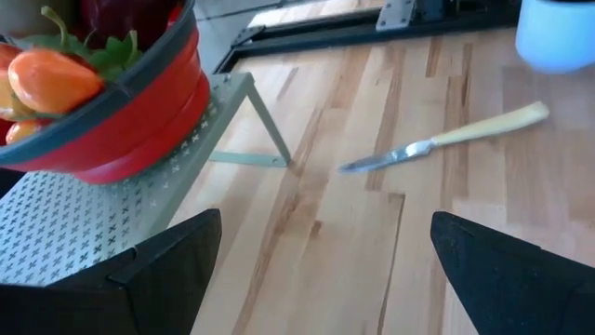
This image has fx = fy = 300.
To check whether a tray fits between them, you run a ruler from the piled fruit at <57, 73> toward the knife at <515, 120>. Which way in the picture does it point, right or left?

Right.

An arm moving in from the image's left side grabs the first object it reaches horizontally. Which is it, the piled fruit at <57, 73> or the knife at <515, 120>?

The piled fruit.

